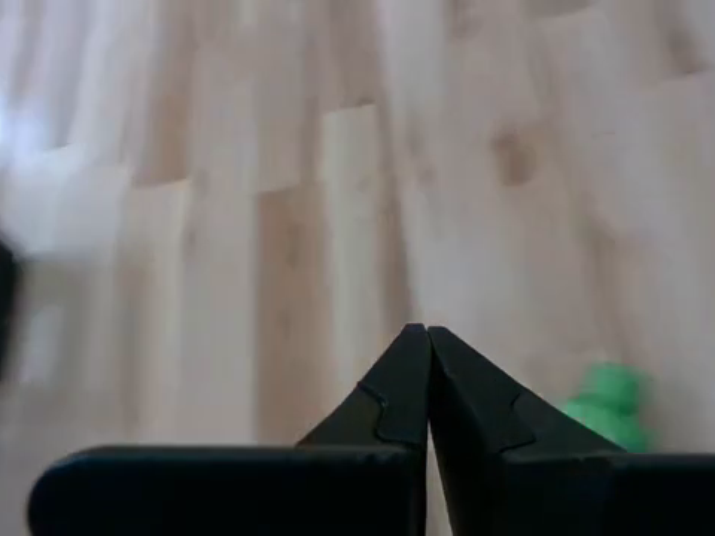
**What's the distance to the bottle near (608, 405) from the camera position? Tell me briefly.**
The camera is separated from the bottle near (608, 405) by 19.1 cm.

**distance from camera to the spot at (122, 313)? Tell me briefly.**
Seen from the camera, the spot at (122, 313) lies at a depth of 28.2 cm.

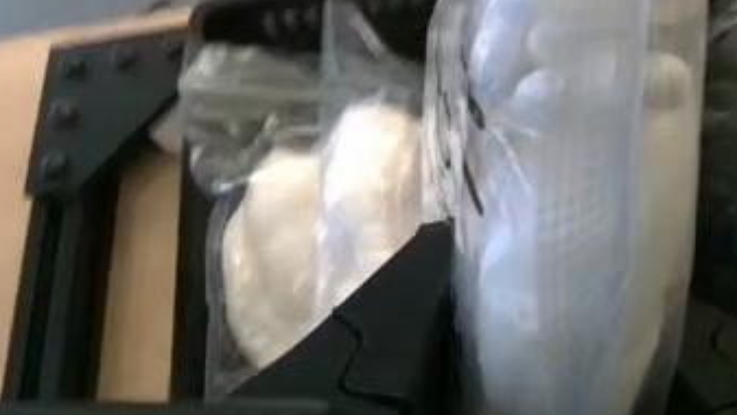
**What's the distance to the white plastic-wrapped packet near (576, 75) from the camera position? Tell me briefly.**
The camera is separated from the white plastic-wrapped packet near (576, 75) by 6.6 cm.

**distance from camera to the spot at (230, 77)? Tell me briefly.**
Seen from the camera, the spot at (230, 77) lies at a depth of 20.6 cm.

